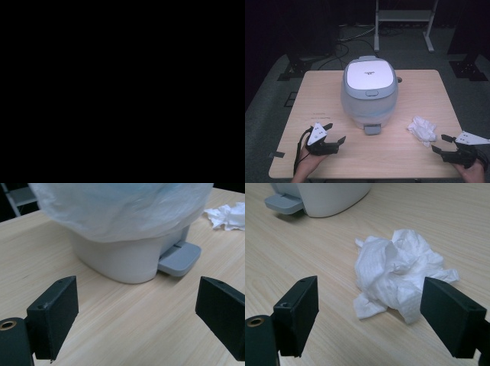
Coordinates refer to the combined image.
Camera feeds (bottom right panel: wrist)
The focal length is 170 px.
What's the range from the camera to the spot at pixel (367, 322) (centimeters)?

Close to 16.3 cm.

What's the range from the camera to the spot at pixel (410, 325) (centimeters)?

Close to 16.1 cm.

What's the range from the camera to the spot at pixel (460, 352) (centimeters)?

Close to 7.2 cm.

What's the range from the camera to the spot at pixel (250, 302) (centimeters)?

Close to 17.4 cm.

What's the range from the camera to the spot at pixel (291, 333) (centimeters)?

Close to 6.4 cm.

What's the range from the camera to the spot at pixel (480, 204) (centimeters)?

Close to 31.3 cm.

